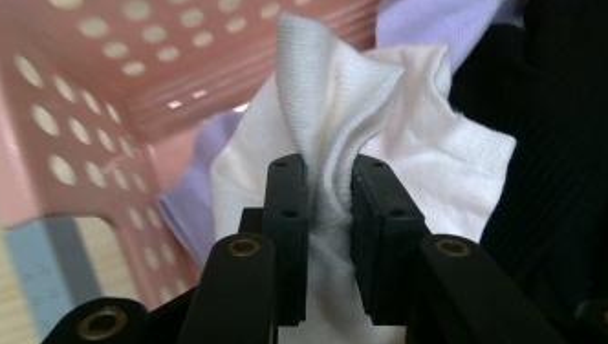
[request] what is distance between the spot at (546, 26) and the spot at (94, 66)
Use millimetres. Tell me briefly.
[reply] approx 169 mm
[request] Compute the depth difference, the spot at (158, 183) minus the spot at (94, 66). Use millimetres. Tell me briefly.
[reply] by 27 mm
[request] distance from camera to the spot at (0, 326), in millimetres? Answer in a sentence.
[reply] Its depth is about 168 mm.
